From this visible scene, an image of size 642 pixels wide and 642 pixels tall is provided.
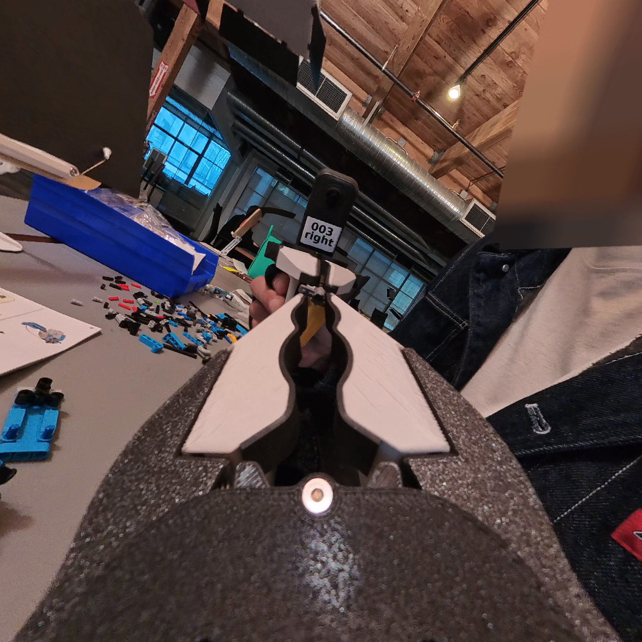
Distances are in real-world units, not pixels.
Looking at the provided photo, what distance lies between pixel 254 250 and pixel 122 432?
334.6 centimetres

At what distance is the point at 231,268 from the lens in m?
1.34

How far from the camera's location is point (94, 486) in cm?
17.4

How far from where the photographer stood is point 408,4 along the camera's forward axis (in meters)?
2.47

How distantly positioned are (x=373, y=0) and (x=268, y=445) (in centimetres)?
405.2

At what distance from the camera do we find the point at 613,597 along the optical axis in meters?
0.13

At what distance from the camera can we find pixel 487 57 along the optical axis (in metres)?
2.52

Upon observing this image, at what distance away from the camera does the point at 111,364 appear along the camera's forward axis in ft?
0.92

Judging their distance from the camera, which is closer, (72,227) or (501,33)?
(72,227)

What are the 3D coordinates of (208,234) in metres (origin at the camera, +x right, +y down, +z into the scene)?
(-1.388, -1.073, 3.332)

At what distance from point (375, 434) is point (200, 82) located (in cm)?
632.7

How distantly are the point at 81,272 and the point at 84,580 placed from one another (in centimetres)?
52.5

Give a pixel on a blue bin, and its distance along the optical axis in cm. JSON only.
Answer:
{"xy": [114, 237], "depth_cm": 48.7}

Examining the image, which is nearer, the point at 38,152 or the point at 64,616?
the point at 64,616

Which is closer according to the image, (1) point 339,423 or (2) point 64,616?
(2) point 64,616

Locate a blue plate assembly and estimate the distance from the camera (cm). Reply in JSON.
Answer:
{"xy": [27, 427], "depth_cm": 18.1}

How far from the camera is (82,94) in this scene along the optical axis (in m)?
0.37

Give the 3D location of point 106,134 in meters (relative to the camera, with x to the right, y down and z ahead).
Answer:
(-0.328, -0.285, 0.412)

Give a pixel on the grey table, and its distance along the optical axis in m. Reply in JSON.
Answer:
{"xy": [114, 392], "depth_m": 0.251}

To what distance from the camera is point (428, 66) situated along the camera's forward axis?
9.390 ft
